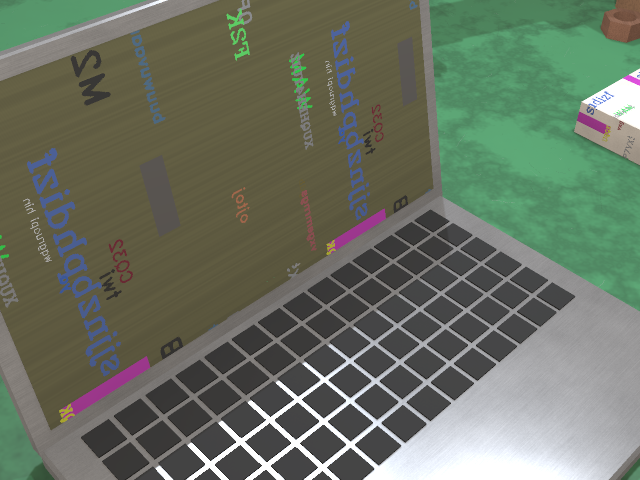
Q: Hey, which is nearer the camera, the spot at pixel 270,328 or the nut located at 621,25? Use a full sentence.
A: Of the spot at pixel 270,328 and the nut located at 621,25, the shallower in depth is the spot at pixel 270,328.
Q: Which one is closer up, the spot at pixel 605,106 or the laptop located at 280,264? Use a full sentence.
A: From the camera's viewpoint, the closer of the spot at pixel 605,106 and the laptop located at 280,264 is the laptop located at 280,264.
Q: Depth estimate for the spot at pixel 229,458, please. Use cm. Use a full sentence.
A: The spot at pixel 229,458 lies at roughly 39.9cm from the camera.
